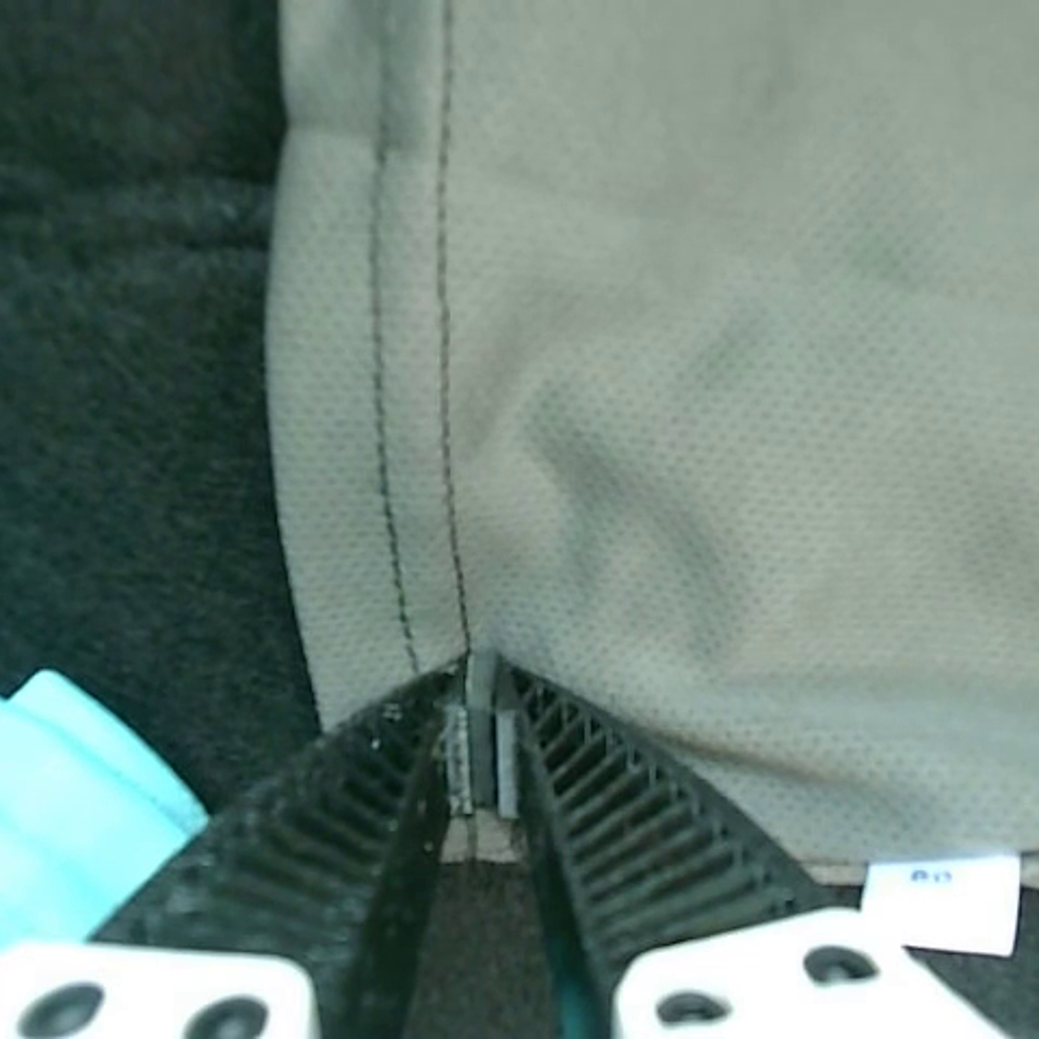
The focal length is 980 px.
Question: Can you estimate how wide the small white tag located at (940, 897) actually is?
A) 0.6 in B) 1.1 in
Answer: A) 0.6 in

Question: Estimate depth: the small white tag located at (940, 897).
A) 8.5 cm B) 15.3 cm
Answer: B) 15.3 cm

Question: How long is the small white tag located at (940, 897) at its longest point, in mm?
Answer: 25 mm

